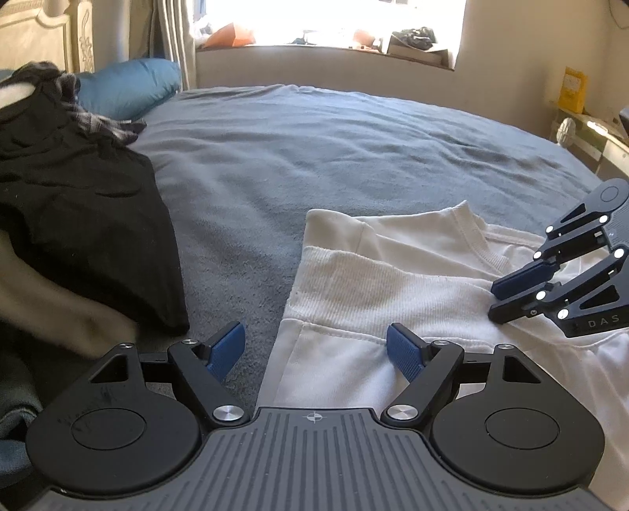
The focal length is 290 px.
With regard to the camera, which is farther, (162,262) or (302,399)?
(162,262)

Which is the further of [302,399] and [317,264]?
[317,264]

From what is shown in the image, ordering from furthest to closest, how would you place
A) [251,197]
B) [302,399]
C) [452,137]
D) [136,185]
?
1. [452,137]
2. [251,197]
3. [136,185]
4. [302,399]

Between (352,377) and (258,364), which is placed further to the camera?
(258,364)

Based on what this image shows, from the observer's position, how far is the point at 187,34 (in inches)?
42.54

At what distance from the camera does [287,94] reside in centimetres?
71.7

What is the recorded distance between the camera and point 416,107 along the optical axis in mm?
745

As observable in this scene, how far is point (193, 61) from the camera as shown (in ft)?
4.009

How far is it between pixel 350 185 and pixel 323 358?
221mm

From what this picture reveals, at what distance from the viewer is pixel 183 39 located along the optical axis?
3.543ft

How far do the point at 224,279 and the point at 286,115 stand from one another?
437mm

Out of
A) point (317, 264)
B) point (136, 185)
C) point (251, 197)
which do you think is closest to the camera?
point (317, 264)

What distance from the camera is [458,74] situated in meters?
1.256

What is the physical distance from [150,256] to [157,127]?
440 millimetres

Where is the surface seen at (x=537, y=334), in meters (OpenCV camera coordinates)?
(0.172, 0.059, 0.174)

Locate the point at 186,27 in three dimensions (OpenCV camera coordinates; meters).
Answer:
(-0.657, -1.178, 1.045)

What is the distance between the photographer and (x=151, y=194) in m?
0.255

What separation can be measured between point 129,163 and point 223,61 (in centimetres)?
141.2

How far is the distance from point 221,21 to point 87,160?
6.292 feet

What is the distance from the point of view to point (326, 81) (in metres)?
1.359

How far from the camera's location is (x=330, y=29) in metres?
1.624

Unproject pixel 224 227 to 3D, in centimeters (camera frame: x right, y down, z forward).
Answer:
(-8.1, -2.8, 25.4)

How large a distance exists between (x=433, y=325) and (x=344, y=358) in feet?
0.214
